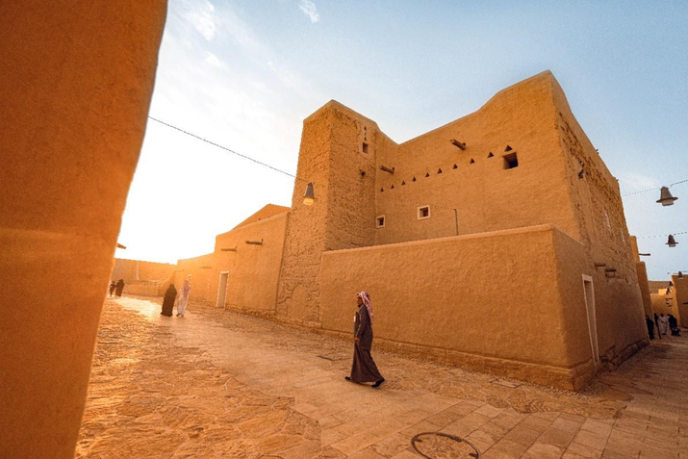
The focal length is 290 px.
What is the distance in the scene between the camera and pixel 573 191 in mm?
8280

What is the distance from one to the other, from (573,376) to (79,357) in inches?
274

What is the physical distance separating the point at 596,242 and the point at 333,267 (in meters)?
8.30

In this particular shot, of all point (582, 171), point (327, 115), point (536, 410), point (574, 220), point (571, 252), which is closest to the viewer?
point (536, 410)

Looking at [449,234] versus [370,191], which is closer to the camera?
[449,234]

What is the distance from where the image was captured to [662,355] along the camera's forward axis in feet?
33.5

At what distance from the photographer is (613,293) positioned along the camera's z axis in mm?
9758

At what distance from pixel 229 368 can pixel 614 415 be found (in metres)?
6.05

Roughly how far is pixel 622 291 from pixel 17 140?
15.4 m

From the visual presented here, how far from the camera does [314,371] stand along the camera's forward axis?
17.7ft

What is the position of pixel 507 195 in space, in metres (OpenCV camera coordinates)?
(5.16, -1.06, 9.28)

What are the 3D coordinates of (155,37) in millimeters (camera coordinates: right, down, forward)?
(-1137, -1159, 1772)

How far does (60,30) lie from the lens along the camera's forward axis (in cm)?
142

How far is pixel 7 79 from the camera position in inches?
48.6

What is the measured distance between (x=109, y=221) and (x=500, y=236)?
683cm

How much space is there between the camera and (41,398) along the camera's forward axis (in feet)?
3.84

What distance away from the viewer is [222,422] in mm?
3120

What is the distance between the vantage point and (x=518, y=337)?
5823 mm

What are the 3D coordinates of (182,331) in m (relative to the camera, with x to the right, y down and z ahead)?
(-5.00, 3.16, 8.92)

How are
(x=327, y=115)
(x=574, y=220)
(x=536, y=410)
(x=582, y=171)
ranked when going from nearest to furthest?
(x=536, y=410), (x=574, y=220), (x=582, y=171), (x=327, y=115)

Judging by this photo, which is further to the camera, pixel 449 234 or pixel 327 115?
pixel 327 115

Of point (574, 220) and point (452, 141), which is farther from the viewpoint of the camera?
point (452, 141)

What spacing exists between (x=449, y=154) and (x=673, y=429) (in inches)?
374
